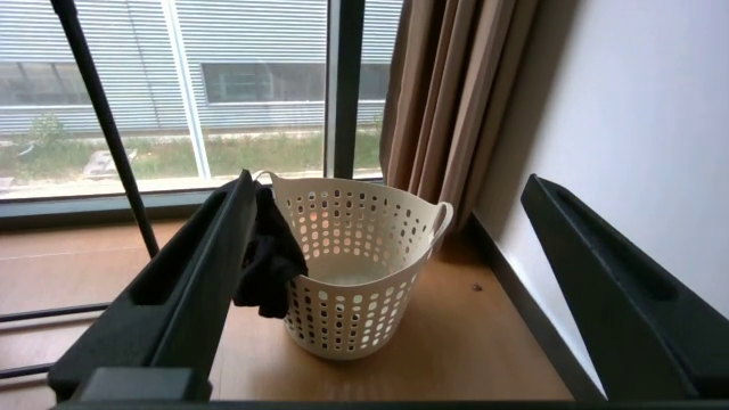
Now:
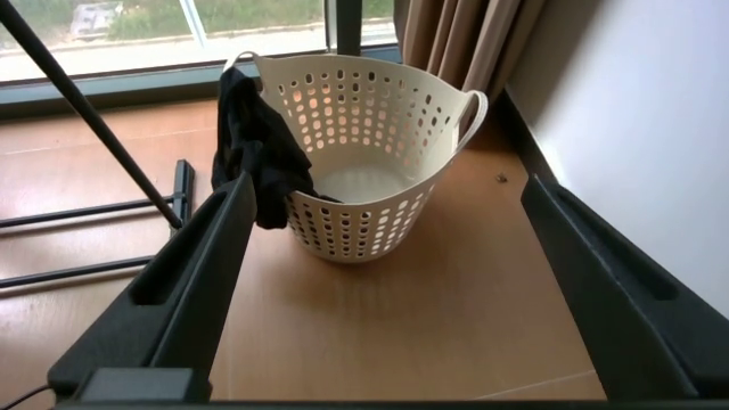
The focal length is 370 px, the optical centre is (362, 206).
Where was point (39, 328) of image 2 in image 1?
out of view
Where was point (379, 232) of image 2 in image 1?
[369, 321]
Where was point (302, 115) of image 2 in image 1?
[303, 226]
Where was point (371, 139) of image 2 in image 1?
[361, 249]
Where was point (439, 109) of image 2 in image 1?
[417, 220]
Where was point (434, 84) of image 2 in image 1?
[413, 201]
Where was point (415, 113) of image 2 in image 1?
[398, 225]
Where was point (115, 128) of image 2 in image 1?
[133, 239]
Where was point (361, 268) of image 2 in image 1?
[351, 367]
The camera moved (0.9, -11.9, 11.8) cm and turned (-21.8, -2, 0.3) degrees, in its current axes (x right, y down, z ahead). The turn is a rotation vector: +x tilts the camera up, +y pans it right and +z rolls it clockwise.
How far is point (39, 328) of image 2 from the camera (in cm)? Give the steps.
In image 1: out of view, so can't triangulate
Depth by eye ≈ 79.2 cm
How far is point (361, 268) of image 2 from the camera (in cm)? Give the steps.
In image 1: (351, 367)
Lens distortion: small
With the camera's turn undone = (351, 367) rotated by (21.8, 2, -0.3) degrees = (365, 217)
Shift in y = 217 − 268 = -51 px
Pixels from centre = 217 − 206 = 11 px
Depth = (focal length × move down − pixels from centre × move ahead) ÷ shift = (370 × (-11.9) − 11 × 11.8) ÷ (-51) = (-4403 − 129.8) ÷ (-51) = -4532.8 ÷ (-51) = 88.9 cm
